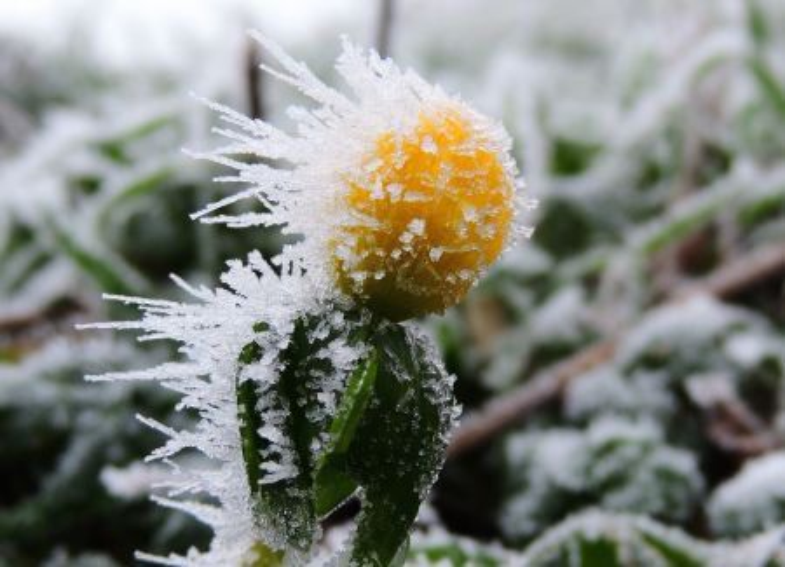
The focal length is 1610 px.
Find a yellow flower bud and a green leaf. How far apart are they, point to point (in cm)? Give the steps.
Yellow flower bud: pixel (424, 215), depth ≈ 11.3 cm
Green leaf: pixel (342, 438), depth ≈ 10.9 cm
Difference in the image plane ≈ 1.6 cm
Depth difference = 11.3 - 10.9 = 0.4 cm
Distance = √(difference in the image plane² + depth difference²) = √(1.6² + 0.4²) = 1.6 cm
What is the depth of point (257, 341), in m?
0.113
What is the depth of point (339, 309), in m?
0.116
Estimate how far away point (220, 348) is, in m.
0.115
